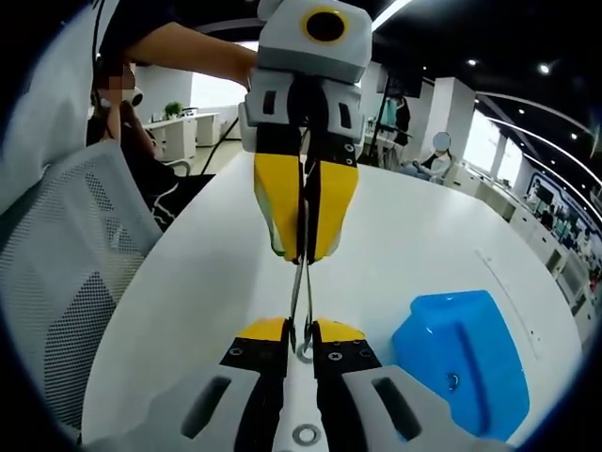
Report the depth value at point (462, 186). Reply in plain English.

The camera sees point (462, 186) at a depth of 241.0cm.

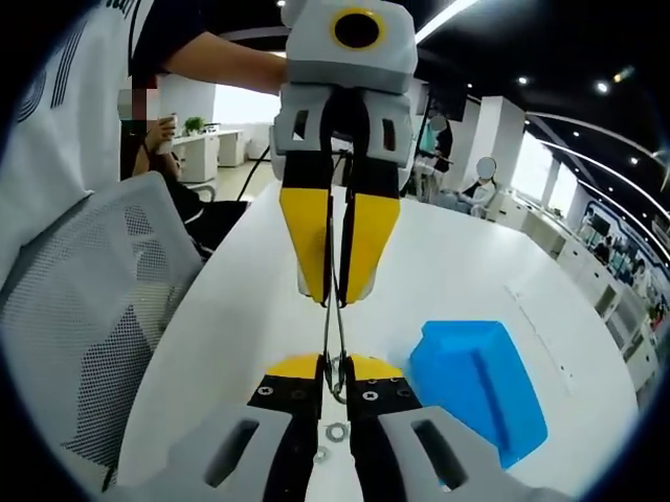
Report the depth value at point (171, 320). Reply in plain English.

The camera sees point (171, 320) at a depth of 19.9cm.

